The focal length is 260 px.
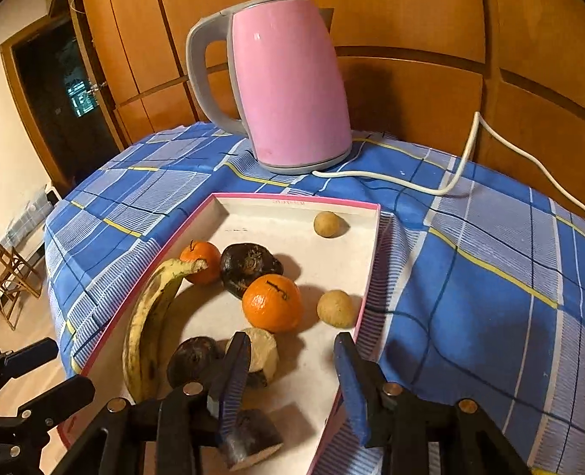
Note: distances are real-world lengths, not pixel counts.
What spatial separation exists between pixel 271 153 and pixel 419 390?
314 millimetres

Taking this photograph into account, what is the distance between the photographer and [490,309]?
167mm

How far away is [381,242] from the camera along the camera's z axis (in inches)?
8.84

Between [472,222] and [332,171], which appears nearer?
[472,222]

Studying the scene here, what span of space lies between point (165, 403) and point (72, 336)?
0.877 ft

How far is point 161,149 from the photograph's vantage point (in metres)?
0.62

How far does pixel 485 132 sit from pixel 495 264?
0.809 ft

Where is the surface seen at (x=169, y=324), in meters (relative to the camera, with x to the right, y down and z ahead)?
(-0.107, 0.073, 0.200)

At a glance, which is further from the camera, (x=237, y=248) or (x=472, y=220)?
(x=472, y=220)

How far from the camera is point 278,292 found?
0.537ft

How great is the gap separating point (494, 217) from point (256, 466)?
336 millimetres

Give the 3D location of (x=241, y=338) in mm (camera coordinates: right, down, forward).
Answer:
(-23, 44, 108)

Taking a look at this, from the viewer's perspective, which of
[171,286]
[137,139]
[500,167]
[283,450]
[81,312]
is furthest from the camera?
[137,139]

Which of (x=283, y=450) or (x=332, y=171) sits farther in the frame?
(x=332, y=171)

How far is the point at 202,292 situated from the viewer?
0.728 ft

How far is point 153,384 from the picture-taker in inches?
5.72

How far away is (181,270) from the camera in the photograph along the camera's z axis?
0.18 m

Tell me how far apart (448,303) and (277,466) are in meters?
0.17

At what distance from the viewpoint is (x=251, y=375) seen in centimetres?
14.3

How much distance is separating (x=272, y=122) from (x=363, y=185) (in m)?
0.14

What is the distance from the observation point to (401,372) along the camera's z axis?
0.14 meters

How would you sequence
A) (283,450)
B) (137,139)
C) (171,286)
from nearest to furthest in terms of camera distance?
(283,450), (171,286), (137,139)

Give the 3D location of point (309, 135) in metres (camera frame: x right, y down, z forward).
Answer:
(0.021, -0.129, 0.312)
